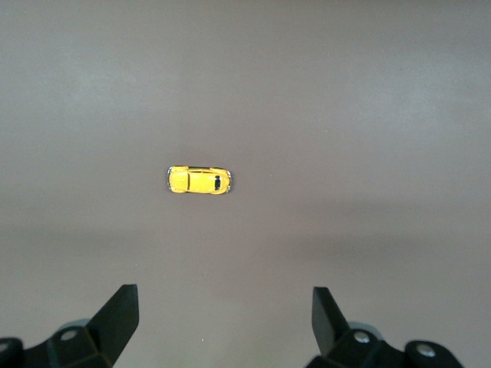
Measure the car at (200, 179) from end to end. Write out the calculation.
Real size: about 11.3 cm
Edge pixels: (167, 178), (231, 181)
Apparent size = sqrt((231 - 167)^2 + (181 - 178)^2) = 64 px
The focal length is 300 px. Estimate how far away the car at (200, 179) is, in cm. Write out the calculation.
Depth = focal length * real size / apparent size = 300 * 11.3 / 64 = 53.0 cm
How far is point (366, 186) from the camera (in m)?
0.553
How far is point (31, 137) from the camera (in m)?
0.519
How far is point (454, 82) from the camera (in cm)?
52.7
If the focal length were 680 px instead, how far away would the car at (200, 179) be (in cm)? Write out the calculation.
Depth = focal length * real size / apparent size = 680 * 11.3 / 64 = 120.1 cm
